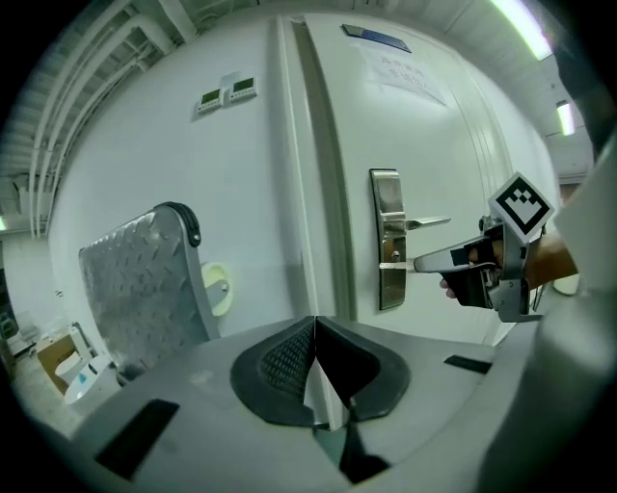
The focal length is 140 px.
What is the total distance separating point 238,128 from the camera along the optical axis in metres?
0.29

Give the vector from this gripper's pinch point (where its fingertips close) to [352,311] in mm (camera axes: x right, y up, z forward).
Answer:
(89, -106, 219)

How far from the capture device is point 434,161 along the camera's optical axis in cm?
29.2

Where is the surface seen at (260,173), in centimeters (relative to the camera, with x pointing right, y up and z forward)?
(-12.1, 17.0, 31.2)

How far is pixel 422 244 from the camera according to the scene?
313mm

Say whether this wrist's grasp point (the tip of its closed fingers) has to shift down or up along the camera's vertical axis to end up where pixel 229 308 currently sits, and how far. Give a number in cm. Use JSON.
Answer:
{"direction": "down", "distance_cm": 11.5}

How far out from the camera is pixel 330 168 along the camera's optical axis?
298 mm

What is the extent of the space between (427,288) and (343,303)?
242 millimetres

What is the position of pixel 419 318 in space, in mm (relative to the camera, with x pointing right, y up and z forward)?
(314, -211, 342)

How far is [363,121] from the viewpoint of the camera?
0.27m

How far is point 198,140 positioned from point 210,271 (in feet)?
1.21

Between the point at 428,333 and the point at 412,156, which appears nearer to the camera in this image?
the point at 412,156

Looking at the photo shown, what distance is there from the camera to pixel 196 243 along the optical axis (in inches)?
6.69

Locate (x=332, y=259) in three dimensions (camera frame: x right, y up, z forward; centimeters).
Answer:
(4.5, -3.0, 32.3)

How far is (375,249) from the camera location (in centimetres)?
30.5

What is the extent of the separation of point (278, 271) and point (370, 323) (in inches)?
10.45

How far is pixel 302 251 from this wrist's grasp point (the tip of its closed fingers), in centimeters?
21.2

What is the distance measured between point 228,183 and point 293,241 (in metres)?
0.21

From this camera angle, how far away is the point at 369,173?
0.29 m

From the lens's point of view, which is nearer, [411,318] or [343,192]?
[343,192]

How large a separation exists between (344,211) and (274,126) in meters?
0.28

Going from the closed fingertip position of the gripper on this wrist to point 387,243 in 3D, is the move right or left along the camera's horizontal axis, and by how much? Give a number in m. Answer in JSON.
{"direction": "right", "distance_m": 0.156}

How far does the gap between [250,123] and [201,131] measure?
152 mm

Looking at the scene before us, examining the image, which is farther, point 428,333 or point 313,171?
point 428,333

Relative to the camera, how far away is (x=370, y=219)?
29.7 cm
